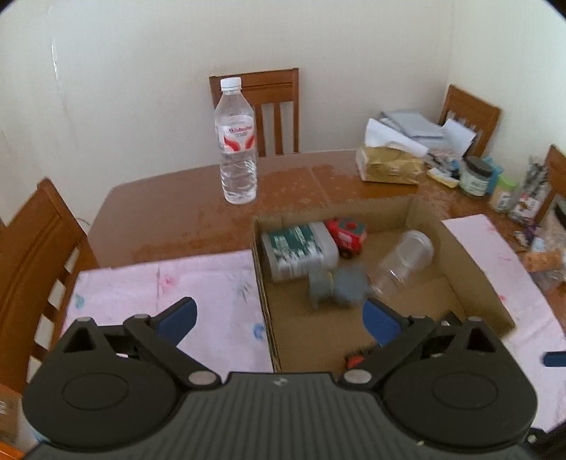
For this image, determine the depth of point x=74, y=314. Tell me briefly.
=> Its depth is about 290mm.
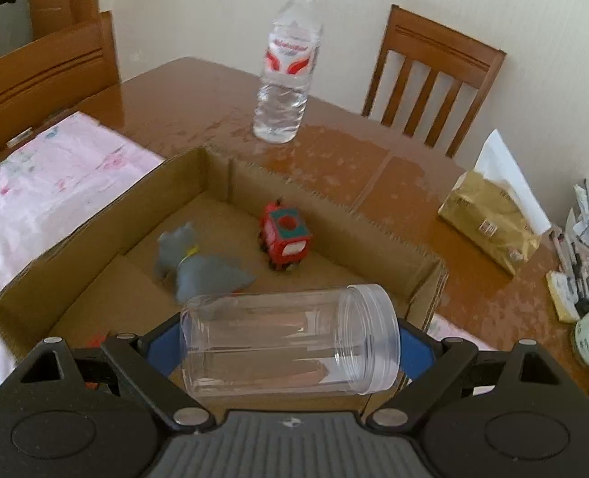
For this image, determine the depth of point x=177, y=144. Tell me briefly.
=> Its depth is about 413mm.
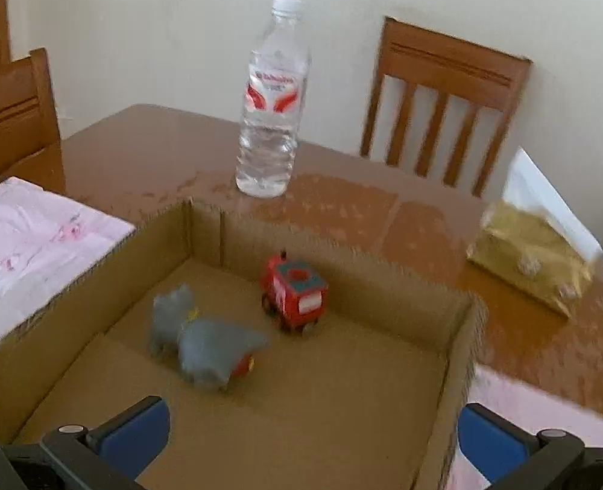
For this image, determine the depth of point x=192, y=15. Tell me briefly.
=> Its depth is about 1254mm.
